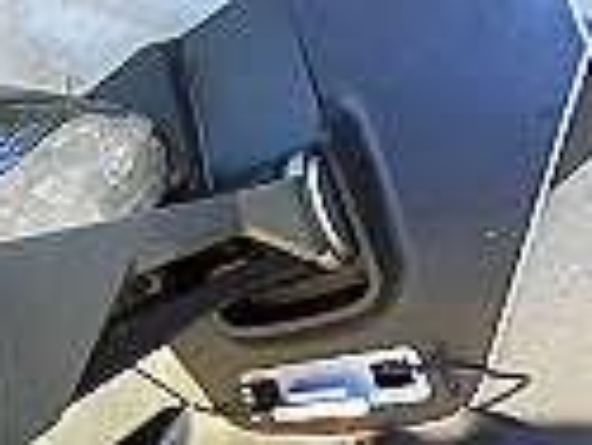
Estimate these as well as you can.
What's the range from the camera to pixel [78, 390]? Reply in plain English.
Somewhere near 16.7 cm.
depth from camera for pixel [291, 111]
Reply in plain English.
That's 48.3 cm.
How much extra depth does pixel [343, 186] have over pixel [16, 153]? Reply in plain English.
14.5 cm, approximately.
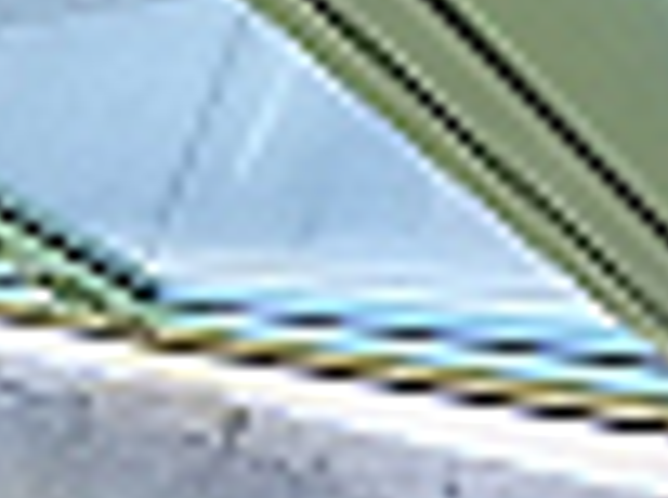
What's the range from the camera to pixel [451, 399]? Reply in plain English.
Somewhere near 142.1 cm.
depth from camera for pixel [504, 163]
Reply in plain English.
That's 80.7 cm.
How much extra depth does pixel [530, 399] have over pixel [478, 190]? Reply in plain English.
50.5 cm, approximately.
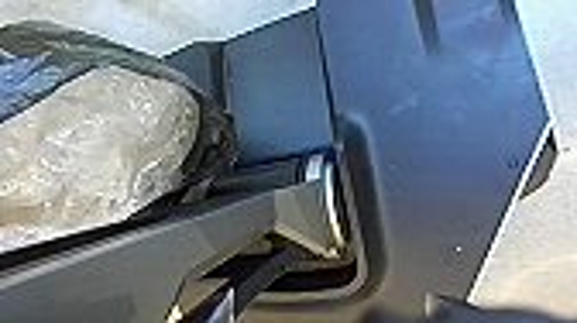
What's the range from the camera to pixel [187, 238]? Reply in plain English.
Somewhere near 16.8 cm.
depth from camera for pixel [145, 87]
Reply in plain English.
That's 25.9 cm.
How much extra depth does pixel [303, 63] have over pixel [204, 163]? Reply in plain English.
13.7 cm, approximately.
